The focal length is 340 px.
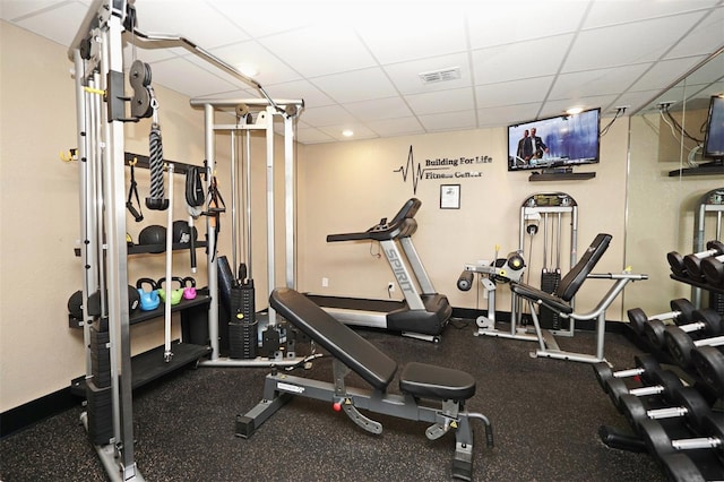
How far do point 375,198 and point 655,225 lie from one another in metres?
3.08

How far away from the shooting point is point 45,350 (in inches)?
82.8

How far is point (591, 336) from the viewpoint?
3643 millimetres

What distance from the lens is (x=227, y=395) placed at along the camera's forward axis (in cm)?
239

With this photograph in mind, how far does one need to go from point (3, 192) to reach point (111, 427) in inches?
56.9

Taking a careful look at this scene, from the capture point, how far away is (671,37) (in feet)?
6.78

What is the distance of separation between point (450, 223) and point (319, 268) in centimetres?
203

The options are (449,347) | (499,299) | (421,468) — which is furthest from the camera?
(499,299)

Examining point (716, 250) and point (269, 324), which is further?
point (269, 324)

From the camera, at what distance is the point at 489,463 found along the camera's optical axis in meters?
1.73

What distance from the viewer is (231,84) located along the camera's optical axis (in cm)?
276

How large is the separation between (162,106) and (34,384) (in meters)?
2.18

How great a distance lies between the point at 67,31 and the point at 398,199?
11.4 feet

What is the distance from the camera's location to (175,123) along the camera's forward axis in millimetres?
2961

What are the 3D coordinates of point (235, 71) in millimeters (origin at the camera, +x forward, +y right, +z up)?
(2318, -872, 1169)

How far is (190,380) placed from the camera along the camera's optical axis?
2.61 metres

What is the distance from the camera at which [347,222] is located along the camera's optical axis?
487 centimetres

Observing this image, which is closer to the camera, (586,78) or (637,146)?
(586,78)

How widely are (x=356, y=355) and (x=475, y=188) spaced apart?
3.08m

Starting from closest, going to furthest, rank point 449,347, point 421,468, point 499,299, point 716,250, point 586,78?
point 421,468, point 716,250, point 586,78, point 449,347, point 499,299

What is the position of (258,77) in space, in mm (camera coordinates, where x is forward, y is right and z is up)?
(2621, -809, 1277)

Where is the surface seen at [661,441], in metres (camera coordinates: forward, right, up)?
(1.43, 1.28, -0.86)

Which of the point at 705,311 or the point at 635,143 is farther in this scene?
the point at 635,143
